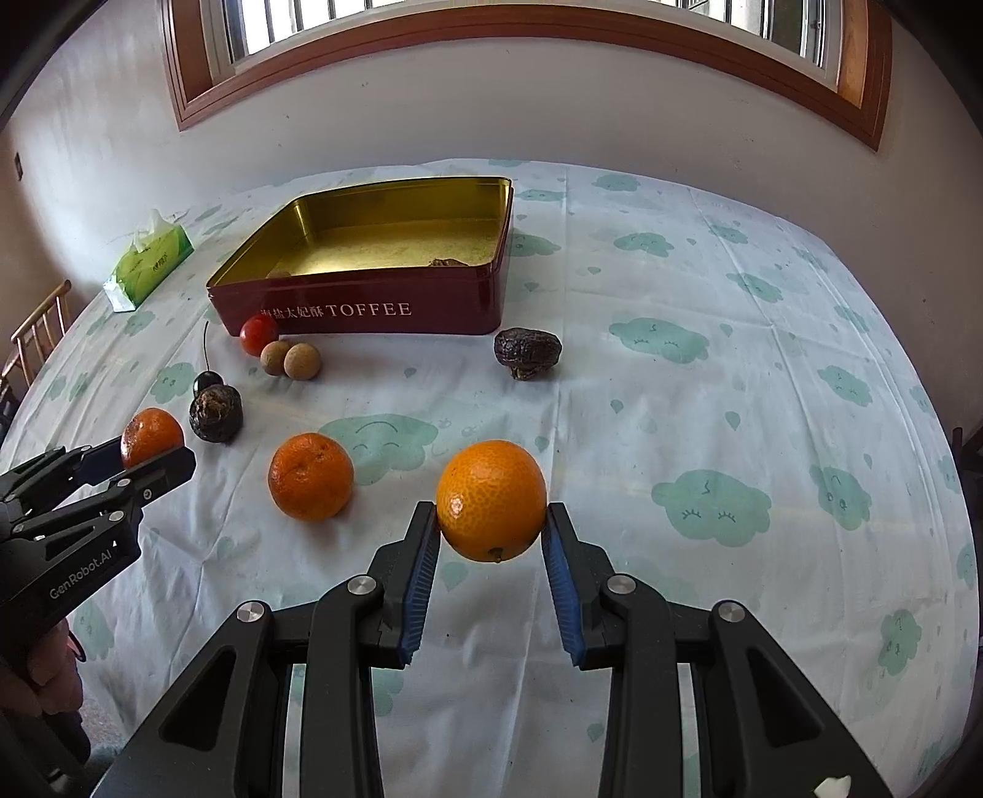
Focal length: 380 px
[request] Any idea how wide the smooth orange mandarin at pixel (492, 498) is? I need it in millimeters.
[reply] 33 mm
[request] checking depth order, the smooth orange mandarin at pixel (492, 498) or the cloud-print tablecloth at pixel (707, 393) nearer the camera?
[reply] The smooth orange mandarin
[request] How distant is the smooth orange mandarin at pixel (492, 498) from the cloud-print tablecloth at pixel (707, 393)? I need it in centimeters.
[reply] 17.5 cm
